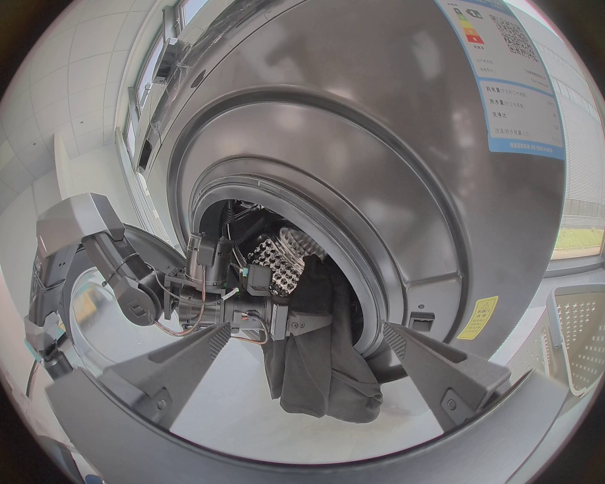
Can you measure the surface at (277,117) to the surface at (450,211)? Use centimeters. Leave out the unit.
11.7
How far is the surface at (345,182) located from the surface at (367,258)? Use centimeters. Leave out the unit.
5.8
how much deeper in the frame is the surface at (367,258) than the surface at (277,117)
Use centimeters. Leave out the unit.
2.7
